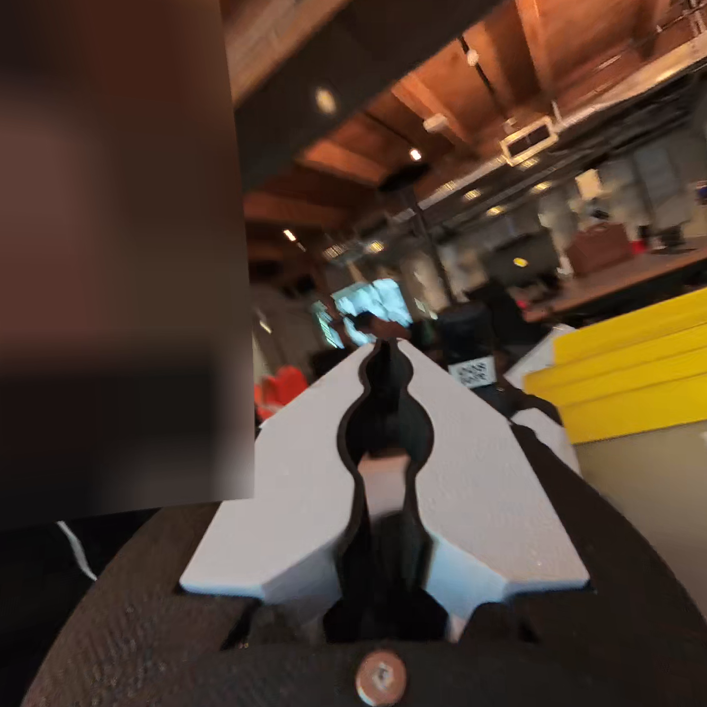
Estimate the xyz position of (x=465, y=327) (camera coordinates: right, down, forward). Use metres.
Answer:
(0.096, -0.021, 0.350)

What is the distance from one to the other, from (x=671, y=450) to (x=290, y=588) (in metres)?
0.443

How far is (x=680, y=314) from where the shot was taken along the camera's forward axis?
0.543 metres

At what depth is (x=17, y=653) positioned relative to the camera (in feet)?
0.791

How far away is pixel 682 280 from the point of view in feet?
4.944

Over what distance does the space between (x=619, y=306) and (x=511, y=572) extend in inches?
77.27

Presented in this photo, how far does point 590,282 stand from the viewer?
6.715ft

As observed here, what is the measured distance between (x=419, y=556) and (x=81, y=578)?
303mm

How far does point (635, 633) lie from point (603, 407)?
464 millimetres

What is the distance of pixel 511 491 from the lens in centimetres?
7.5

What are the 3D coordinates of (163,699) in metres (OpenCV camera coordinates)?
(-0.021, 0.039, 0.048)

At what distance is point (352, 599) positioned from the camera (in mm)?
325

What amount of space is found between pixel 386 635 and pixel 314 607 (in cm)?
25.8

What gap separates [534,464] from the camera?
0.267 ft

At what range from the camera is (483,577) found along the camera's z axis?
2.42 inches

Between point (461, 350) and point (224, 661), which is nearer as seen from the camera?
point (224, 661)

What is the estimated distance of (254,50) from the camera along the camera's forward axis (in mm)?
3216

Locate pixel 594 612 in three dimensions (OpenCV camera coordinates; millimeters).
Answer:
(35, 37, 55)
